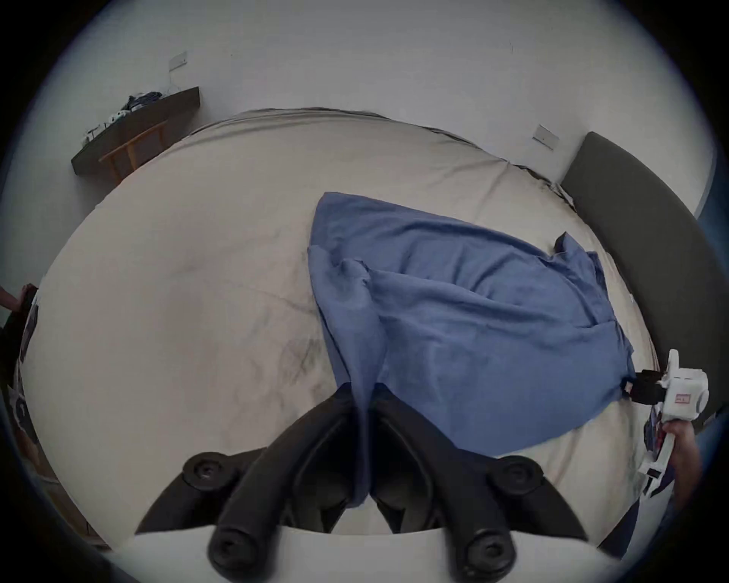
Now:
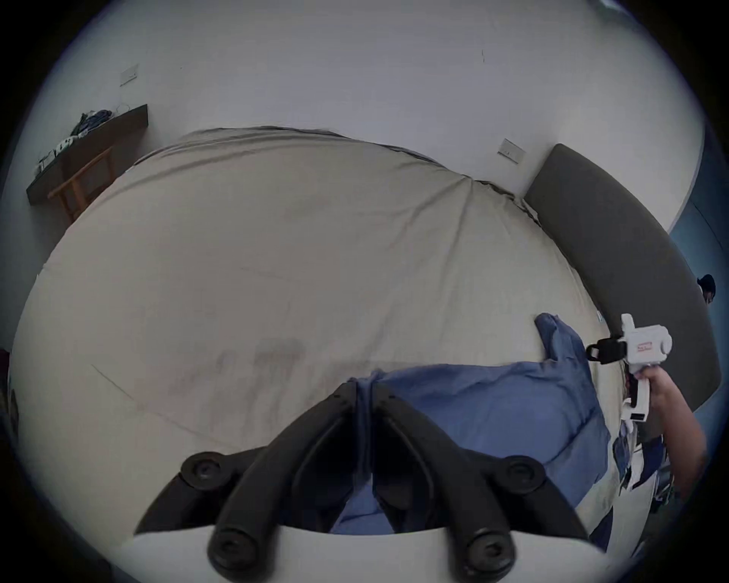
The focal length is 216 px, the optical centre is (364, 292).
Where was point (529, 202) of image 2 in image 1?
[565, 189]
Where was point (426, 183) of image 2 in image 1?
[464, 156]
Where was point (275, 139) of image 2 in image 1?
[325, 116]
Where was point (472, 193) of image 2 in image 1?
[507, 170]
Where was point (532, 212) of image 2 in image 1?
[568, 198]
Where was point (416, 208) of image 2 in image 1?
[453, 169]
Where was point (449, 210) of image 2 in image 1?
[484, 176]
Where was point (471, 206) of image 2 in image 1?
[506, 179]
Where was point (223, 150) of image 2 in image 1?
[278, 122]
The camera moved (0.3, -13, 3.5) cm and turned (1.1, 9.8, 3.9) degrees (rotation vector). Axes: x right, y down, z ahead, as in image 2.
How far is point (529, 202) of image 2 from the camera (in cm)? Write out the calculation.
Match in image 1: (565, 189)
Lens distortion: too large to triangulate
Estimated depth ~ 98.3 cm
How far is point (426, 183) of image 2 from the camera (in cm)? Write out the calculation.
Match in image 1: (464, 156)
Lens distortion: too large to triangulate
Estimated depth ~ 65.5 cm
